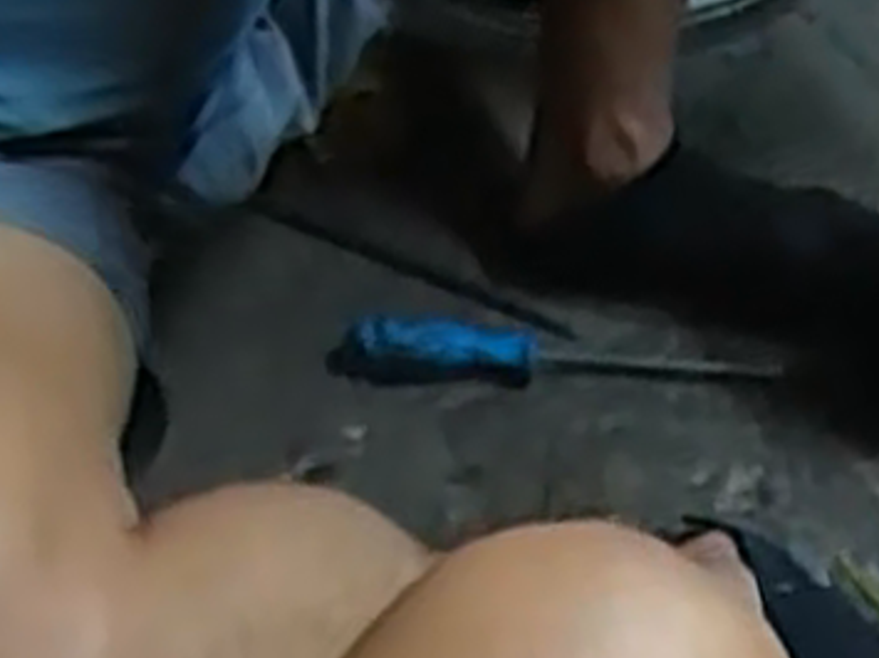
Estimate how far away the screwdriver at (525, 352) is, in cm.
114.4
